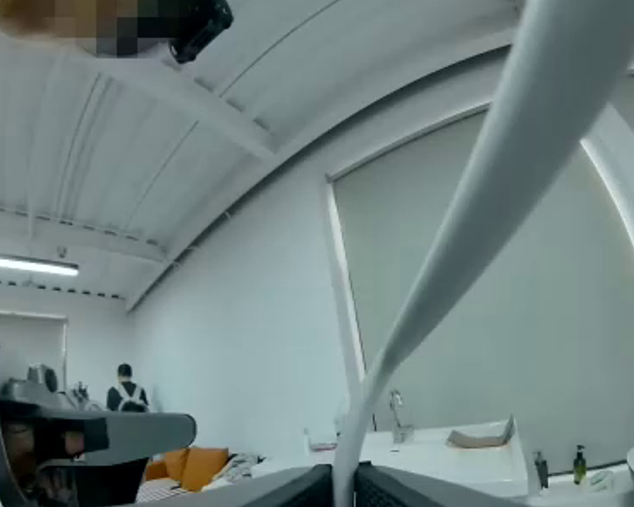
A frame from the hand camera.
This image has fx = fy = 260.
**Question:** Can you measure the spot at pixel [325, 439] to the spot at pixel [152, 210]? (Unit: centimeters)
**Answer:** about 267.6 centimeters

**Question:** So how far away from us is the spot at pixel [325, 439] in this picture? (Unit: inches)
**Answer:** about 45.4 inches

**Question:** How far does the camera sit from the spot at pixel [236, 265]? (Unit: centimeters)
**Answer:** about 224.8 centimeters

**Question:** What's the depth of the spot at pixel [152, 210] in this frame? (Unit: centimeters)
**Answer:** about 257.5 centimeters

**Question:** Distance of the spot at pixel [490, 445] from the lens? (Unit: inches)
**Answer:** about 25.1 inches

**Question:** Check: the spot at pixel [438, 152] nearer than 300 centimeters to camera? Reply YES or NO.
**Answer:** YES

